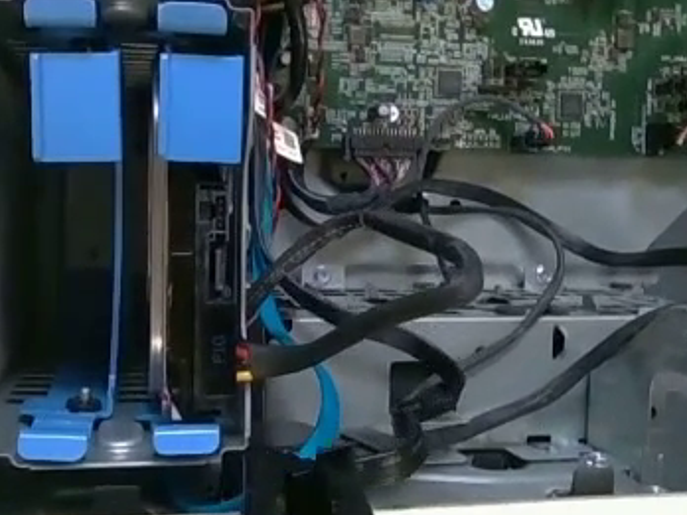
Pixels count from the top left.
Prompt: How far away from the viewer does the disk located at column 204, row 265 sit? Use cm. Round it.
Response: 20cm

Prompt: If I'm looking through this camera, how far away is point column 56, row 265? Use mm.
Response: 312mm

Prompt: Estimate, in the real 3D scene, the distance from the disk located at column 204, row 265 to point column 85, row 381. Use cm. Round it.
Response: 8cm

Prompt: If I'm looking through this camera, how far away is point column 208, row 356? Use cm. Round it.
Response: 19cm

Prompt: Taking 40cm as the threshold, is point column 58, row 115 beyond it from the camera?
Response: nope

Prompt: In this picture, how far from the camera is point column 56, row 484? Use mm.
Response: 183mm

